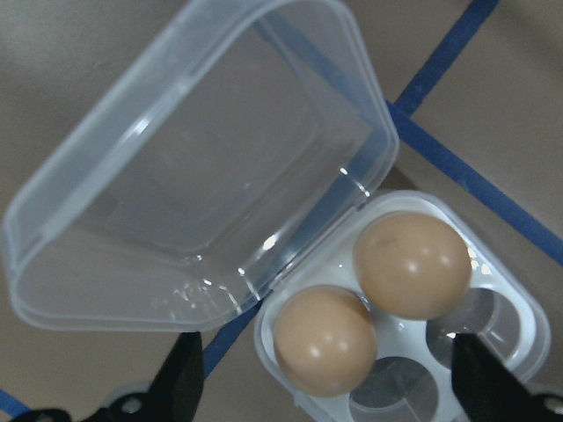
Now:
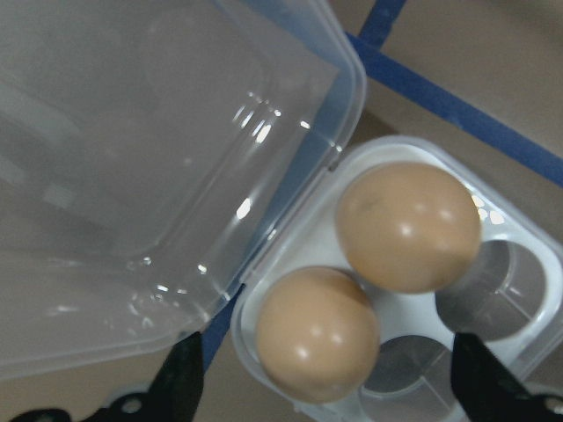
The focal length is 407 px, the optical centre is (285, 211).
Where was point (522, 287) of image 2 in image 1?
[501, 332]
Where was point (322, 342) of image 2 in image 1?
[331, 346]
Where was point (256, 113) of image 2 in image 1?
[303, 153]
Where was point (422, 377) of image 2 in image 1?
[404, 399]
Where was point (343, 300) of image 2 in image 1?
[352, 315]
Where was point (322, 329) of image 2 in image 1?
[332, 335]
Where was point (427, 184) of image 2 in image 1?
[434, 233]
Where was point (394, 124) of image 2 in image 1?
[414, 180]
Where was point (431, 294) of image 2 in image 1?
[424, 323]
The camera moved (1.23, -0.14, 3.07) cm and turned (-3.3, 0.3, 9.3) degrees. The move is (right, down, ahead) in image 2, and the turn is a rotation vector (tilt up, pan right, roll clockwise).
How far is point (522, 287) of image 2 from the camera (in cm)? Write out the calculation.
In image 1: (501, 332)
Lens distortion: small
Corrected for the turn = (501, 332) rotated by (3.3, -0.3, -9.3) degrees = (510, 271)
Disparity in y = 271 − 287 = -16 px
Pixels from centre = 271 − 211 = 60 px
Depth = (focal length × move down − pixels from centre × move ahead) / disparity = (407 × (-0.14) − 60 × 3.07) / (-16) = (-56.98 − 184.2) / (-16) = -241.18 / (-16) = 15.1 cm
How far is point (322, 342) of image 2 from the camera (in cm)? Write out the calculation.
In image 1: (331, 346)
Lens distortion: small
Corrected for the turn = (331, 346) rotated by (3.3, -0.3, -9.3) degrees = (347, 312)
Disparity in y = 312 − 342 = -30 px
Pixels from centre = 312 − 211 = 101 px
Depth = (focal length × move down − pixels from centre × move ahead) / disparity = (407 × (-0.14) − 101 × 3.07) / (-30) = (-56.98 − 310.07) / (-30) = -367.05 / (-30) = 12.2 cm
